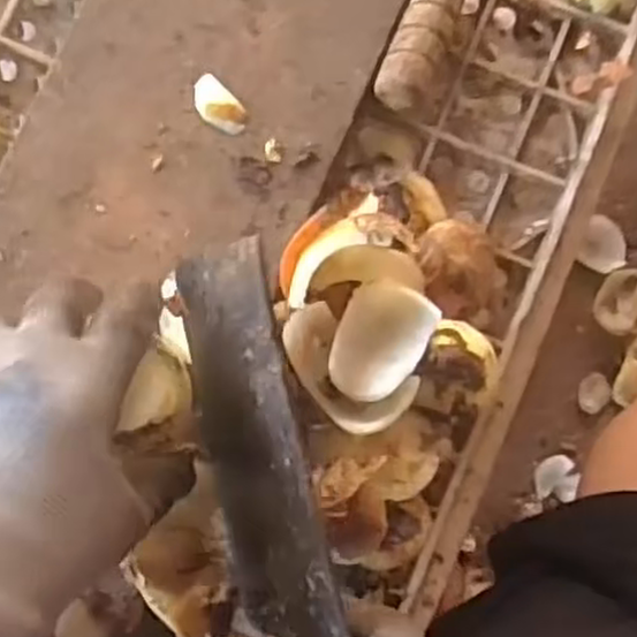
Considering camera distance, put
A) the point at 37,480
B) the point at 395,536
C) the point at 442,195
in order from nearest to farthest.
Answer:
the point at 37,480
the point at 395,536
the point at 442,195

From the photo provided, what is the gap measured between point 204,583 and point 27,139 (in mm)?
217

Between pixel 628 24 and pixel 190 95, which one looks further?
pixel 628 24

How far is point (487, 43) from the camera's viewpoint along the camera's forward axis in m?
0.456

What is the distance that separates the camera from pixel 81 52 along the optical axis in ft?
1.307

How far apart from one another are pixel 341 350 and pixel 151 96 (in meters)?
0.147

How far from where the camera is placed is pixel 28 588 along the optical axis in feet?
0.811

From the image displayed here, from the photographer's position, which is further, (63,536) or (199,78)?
(199,78)

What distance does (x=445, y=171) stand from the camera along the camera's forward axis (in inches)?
16.75

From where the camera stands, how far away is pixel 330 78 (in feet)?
1.338

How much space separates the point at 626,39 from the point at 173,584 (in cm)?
33.9

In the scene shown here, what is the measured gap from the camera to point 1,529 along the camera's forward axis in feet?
0.810

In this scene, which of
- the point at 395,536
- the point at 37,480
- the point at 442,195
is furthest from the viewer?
the point at 442,195

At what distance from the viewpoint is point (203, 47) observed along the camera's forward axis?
404 millimetres

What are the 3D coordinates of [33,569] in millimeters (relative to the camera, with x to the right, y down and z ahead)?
(-90, 80, 250)

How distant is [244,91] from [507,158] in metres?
0.132

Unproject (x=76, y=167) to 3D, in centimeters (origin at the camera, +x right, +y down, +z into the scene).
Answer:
(-11.2, -6.9, 38.3)

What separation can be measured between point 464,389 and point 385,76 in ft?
0.489

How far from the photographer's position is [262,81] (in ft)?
1.318

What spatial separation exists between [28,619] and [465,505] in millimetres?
222

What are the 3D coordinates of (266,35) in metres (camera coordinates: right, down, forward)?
(-0.027, -0.129, 0.409)

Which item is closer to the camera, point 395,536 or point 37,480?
point 37,480

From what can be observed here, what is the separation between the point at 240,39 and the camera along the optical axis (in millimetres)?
406
